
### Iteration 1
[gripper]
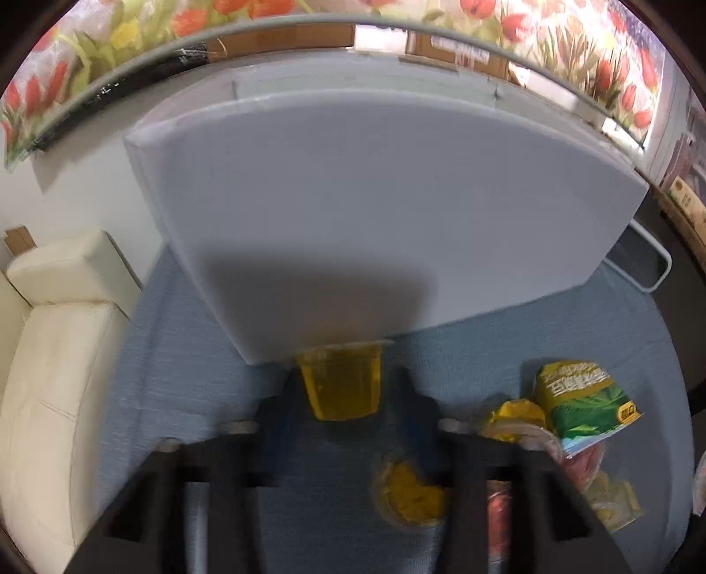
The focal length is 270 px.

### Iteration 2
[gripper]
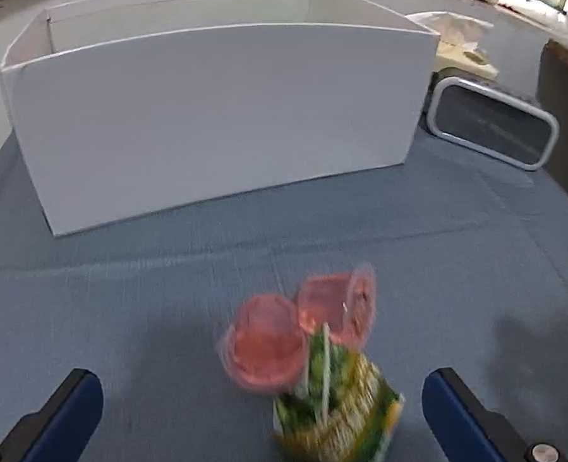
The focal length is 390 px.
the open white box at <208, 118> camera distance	21.8 cm.
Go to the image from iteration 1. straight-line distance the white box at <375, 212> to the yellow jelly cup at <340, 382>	6.9 cm.
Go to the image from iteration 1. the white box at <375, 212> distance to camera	7.3 cm.
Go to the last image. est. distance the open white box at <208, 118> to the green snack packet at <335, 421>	17.4 cm.
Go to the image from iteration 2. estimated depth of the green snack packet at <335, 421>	12.8 cm.
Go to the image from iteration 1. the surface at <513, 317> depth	15.7 cm.
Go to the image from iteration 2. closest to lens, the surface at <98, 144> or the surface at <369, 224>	The surface at <98, 144>.
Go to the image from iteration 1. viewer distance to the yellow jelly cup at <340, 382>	10.9 cm.
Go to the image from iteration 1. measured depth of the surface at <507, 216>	8.5 cm.
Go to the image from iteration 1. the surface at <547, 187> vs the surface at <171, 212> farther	The surface at <547, 187>.
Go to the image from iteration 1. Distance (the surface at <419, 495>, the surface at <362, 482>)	2.6 cm.
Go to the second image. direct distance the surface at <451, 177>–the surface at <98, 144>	27.7 cm.
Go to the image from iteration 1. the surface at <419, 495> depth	9.0 cm.
